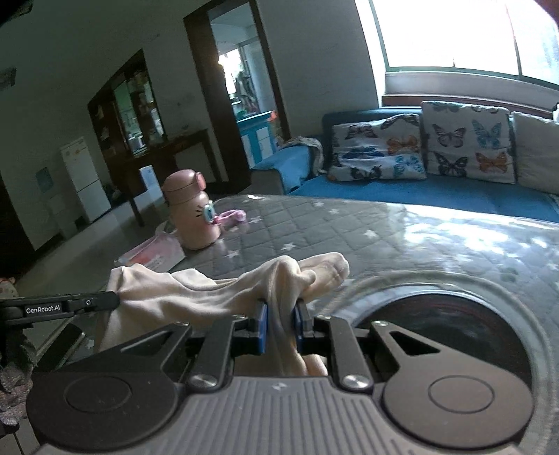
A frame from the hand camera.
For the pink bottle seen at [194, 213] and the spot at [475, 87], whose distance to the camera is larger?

spot at [475, 87]

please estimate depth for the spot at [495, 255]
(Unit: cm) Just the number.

29.2

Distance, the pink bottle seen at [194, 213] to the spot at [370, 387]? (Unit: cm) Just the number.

46.6

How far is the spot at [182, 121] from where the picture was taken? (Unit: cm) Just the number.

262.5

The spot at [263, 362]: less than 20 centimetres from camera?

Yes

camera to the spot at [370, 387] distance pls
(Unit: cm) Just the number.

5.2

